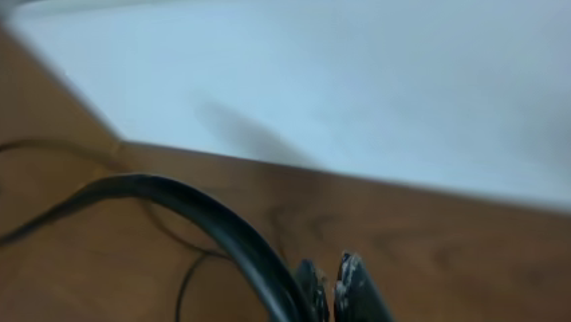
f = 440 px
Question: what's the gap in depth from the spot at pixel column 472, row 12 to the spot at pixel column 503, row 303
[m]
Answer: Looks like 0.119 m.

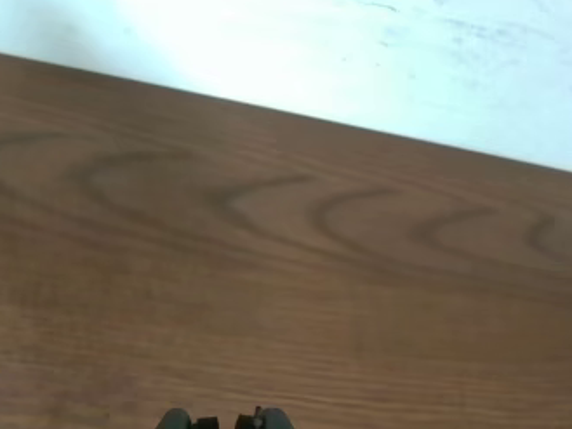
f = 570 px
Question: what's the gap in depth from the spot at pixel column 56, row 191 to the spot at pixel column 459, row 80
[m]
Answer: Looks like 0.100 m.

